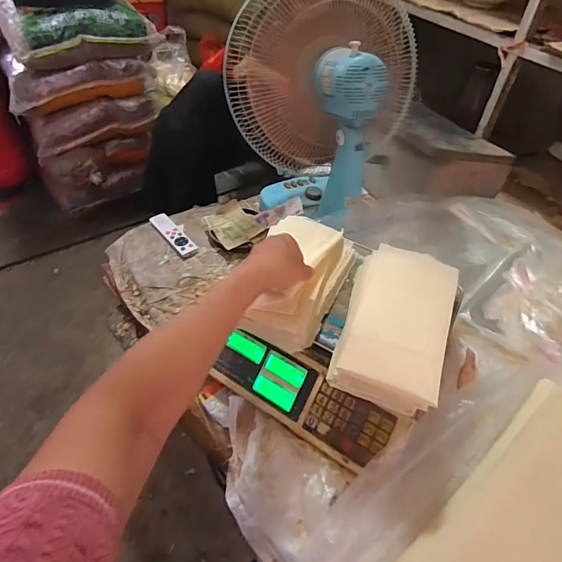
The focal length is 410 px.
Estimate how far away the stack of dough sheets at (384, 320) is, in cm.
56.9
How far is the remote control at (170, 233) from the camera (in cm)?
89.3
